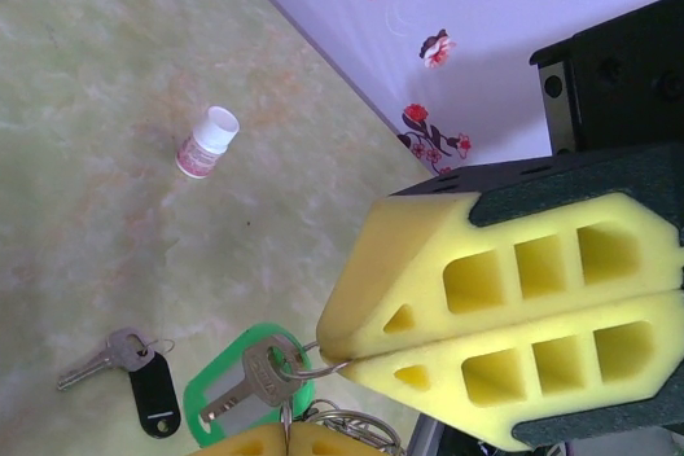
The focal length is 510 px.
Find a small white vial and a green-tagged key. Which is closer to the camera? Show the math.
Small white vial: pixel (210, 136), depth ≈ 35.9 cm
Green-tagged key: pixel (239, 391), depth ≈ 10.9 cm
Comparison: 10.9 < 35.9
Answer: green-tagged key
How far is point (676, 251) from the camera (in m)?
0.087
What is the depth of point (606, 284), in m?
0.089
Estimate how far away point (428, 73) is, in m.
0.662
